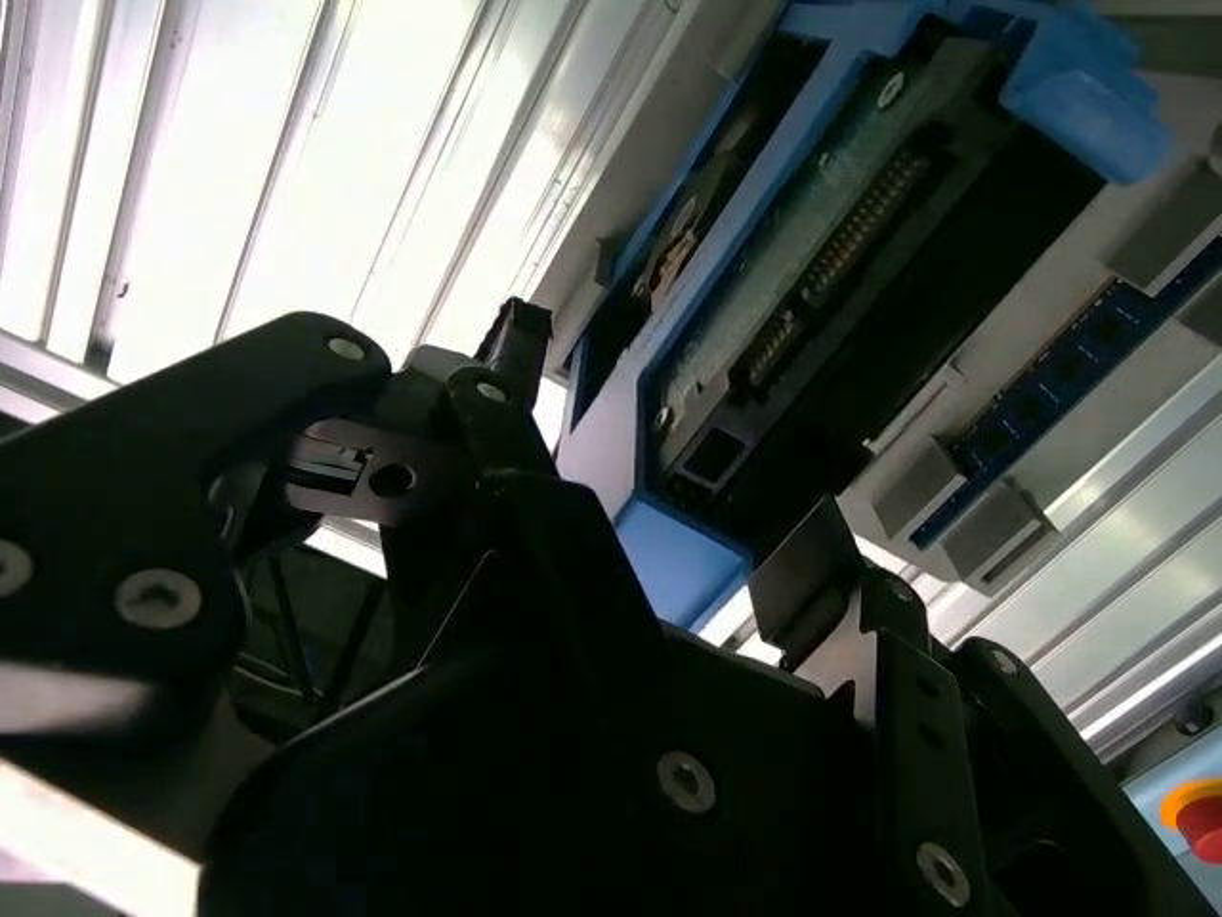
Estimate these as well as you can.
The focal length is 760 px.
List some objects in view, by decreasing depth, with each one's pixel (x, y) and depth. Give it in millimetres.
1. blue RAM module: [1121, 316], 230 mm
2. blue plastic holder: [1072, 79], 82 mm

